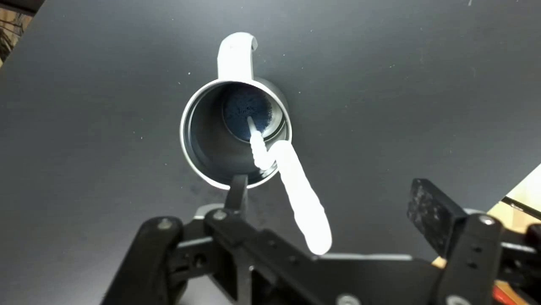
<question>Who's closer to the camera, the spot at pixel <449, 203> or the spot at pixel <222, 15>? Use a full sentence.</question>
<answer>Comparing the spot at pixel <449, 203> with the spot at pixel <222, 15>, the nearer to the camera is the spot at pixel <449, 203>.</answer>
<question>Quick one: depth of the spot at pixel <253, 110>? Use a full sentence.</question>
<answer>By my estimate, the spot at pixel <253, 110> is 17.2 in from the camera.</answer>
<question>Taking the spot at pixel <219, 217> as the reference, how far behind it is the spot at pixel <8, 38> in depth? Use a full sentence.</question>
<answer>Compared with the spot at pixel <219, 217>, the spot at pixel <8, 38> is farther from the lens by 40.0 in.</answer>
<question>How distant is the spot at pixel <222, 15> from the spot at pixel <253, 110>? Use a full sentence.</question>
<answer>The vector from the spot at pixel <253, 110> to the spot at pixel <222, 15> has a length of 5.4 in.</answer>
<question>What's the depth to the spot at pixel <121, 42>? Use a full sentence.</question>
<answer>The depth at the spot at pixel <121, 42> is 17.2 in.</answer>
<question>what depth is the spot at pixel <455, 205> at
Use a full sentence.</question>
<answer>The range from the camera to the spot at pixel <455, 205> is 5.1 in.</answer>
